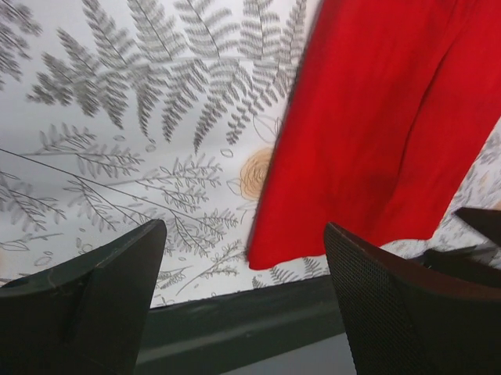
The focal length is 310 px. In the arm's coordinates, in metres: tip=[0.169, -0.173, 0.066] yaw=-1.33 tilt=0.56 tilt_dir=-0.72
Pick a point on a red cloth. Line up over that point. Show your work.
Red cloth: pixel (395, 109)
Going straight down, the gripper lands at: (202, 176)
Gap right in the picture ≈ 0.150 m
Gap up in the picture ≈ 0.024 m
Picture right, in the arm's axes = (cos(yaw), sin(yaw)) = (cos(-1.33), sin(-1.33)) = (0.238, -0.971)
Picture up, in the arm's axes = (-sin(yaw), cos(yaw)) = (0.971, 0.238)
Move = gap right × picture right + gap up × picture up = 0.150 × (0.238, -0.971) + 0.024 × (0.971, 0.238) = (0.059, -0.140) m
New position = tip + move = (0.169, -0.173) + (0.059, -0.140) = (0.228, -0.313) m
Distance to move = √(0.059² + (-0.140)²) = 0.152 m
Lined up before the move (within 0.02 m)? 0.152 ≥ 0.02, so no
